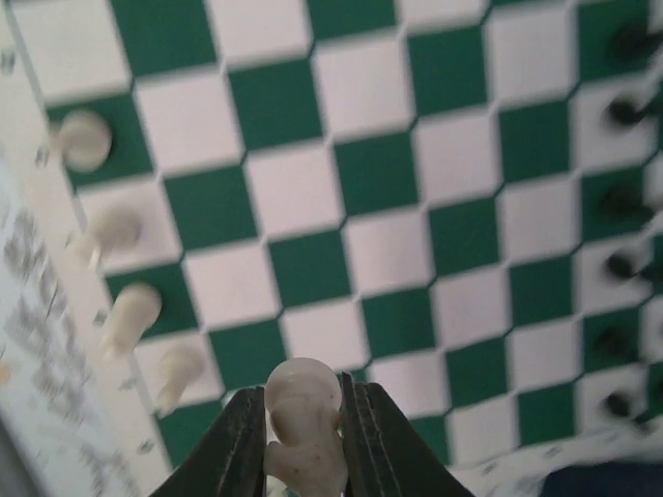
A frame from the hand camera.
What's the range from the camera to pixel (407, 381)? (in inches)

9.1 in

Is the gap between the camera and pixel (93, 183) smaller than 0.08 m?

Nope

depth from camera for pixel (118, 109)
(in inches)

6.9 in

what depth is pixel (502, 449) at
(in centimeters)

25.3 cm

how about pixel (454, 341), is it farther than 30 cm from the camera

Nope

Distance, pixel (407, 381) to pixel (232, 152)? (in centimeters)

14.3 cm

